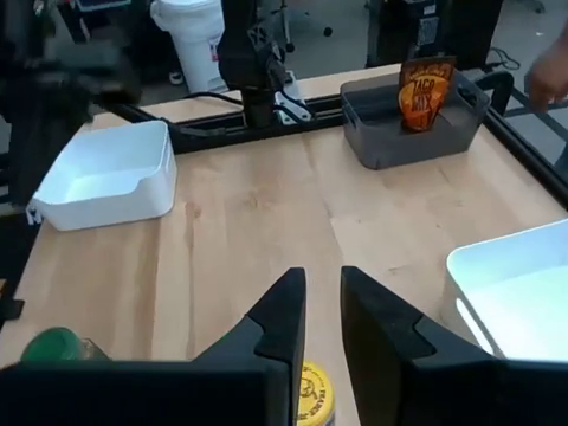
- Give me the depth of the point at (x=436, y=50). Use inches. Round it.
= 83
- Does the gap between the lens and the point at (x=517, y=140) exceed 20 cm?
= yes
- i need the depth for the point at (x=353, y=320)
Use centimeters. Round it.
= 9
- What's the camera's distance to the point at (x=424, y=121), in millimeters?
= 615
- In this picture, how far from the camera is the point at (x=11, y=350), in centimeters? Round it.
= 43
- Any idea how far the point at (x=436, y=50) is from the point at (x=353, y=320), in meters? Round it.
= 2.38
